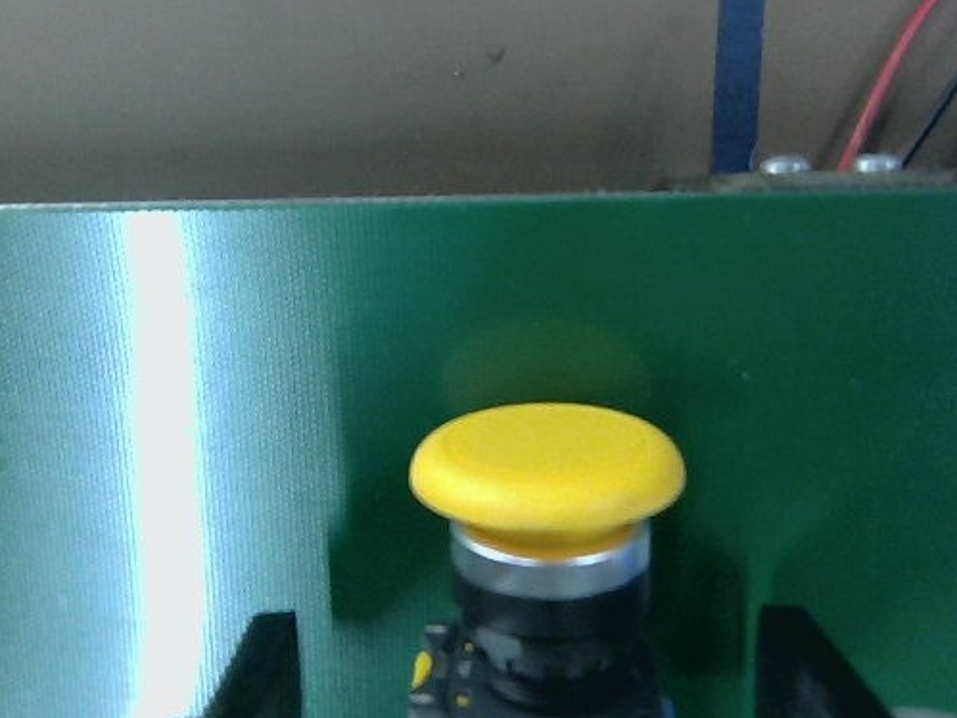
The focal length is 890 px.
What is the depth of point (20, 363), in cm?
15.8
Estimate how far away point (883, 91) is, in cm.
19.9
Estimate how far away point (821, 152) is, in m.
0.21
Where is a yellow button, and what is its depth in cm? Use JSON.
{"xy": [541, 475], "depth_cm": 12.9}
